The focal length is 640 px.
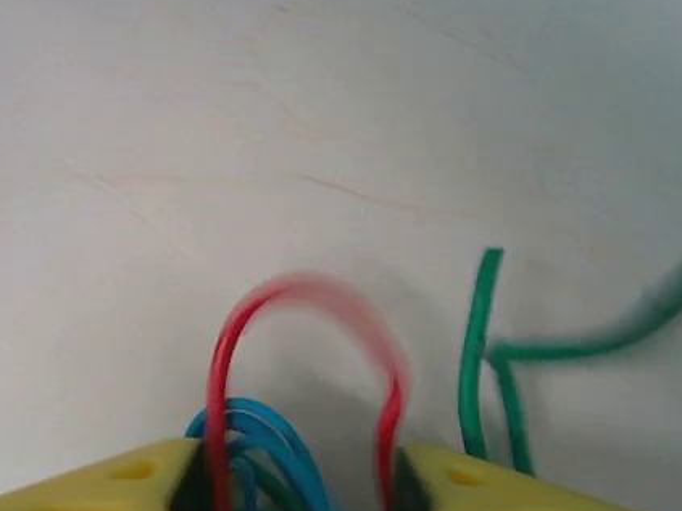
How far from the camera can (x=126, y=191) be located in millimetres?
131

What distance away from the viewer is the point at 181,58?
14.3cm

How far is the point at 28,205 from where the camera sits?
130 mm

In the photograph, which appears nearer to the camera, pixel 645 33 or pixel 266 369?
pixel 266 369

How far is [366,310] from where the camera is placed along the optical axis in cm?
12.1

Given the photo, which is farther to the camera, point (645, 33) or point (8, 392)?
point (645, 33)

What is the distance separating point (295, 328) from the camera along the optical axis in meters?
0.12

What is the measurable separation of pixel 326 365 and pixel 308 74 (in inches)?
2.55

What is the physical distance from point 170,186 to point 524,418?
82 millimetres

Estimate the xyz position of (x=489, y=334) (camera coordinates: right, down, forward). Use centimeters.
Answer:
(2.7, 1.5, 11.9)

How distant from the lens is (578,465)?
0.364ft

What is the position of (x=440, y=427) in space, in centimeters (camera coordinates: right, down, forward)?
(1.7, 3.0, 11.3)

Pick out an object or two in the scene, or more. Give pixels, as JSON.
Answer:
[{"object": "cables", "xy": [265, 456]}]

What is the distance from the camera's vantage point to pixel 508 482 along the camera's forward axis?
0.08 meters

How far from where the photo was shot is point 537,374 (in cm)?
11.6
